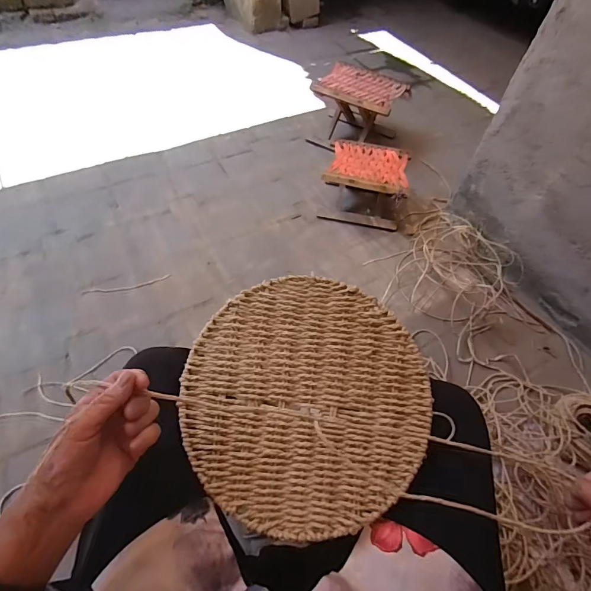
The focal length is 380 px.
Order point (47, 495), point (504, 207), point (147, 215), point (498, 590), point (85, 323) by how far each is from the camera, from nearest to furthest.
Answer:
point (47, 495)
point (498, 590)
point (85, 323)
point (504, 207)
point (147, 215)

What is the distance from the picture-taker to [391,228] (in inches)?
52.59

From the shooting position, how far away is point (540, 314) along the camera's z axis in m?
1.21

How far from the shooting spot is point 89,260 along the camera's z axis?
3.832ft

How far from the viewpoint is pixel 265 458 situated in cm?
41.2

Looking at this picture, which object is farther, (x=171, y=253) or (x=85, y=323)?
(x=171, y=253)

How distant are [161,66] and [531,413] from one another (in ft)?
7.61

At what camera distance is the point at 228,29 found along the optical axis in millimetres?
2311

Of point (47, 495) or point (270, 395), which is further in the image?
point (270, 395)

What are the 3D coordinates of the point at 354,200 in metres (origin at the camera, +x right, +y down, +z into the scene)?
(0.222, -0.358, 1.417)

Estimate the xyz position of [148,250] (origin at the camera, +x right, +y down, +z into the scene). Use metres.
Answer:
(-0.474, -0.145, 1.215)

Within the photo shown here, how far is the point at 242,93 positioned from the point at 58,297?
139.0cm

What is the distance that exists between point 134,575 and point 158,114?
199.8 centimetres

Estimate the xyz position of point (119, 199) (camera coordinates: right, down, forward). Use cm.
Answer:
(-63.0, -34.4, 134.5)

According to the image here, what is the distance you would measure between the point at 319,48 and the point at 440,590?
2601 millimetres

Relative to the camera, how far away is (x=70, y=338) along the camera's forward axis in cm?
101.7

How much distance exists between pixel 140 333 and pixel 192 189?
2.052 feet

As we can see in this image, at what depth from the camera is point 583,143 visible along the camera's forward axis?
0.94 m

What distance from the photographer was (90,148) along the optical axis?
1.71 m

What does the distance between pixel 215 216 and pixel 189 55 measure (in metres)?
1.34

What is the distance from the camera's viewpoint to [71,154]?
1654mm

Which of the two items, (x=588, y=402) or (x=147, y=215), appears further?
(x=147, y=215)

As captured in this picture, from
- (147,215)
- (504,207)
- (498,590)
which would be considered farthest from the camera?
(147,215)
